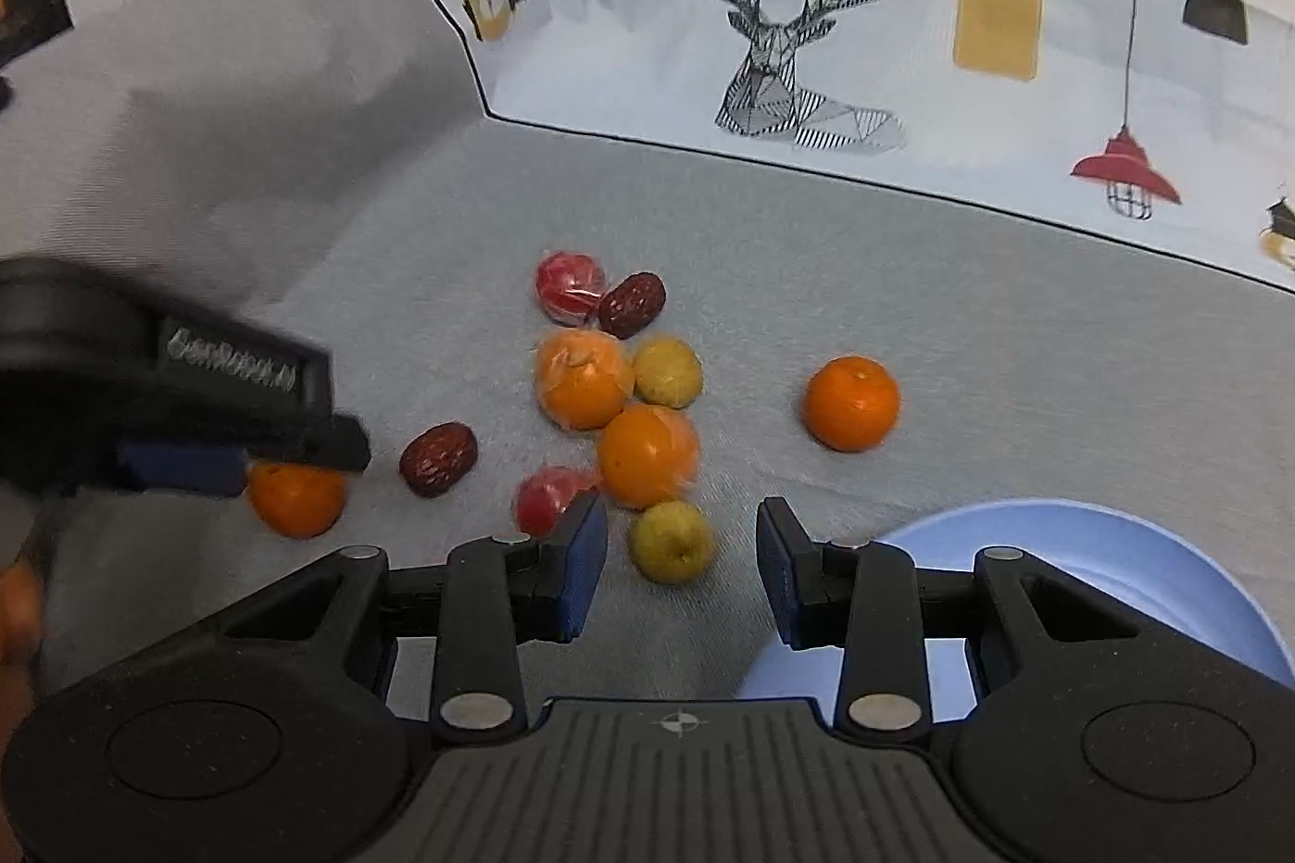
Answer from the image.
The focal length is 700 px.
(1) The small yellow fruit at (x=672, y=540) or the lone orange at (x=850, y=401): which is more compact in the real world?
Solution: The small yellow fruit.
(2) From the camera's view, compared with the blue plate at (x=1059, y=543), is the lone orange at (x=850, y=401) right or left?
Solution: Left.
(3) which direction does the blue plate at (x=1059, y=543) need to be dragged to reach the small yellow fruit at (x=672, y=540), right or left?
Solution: Left.
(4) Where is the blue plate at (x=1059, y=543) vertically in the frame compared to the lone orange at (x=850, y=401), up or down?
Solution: Down.
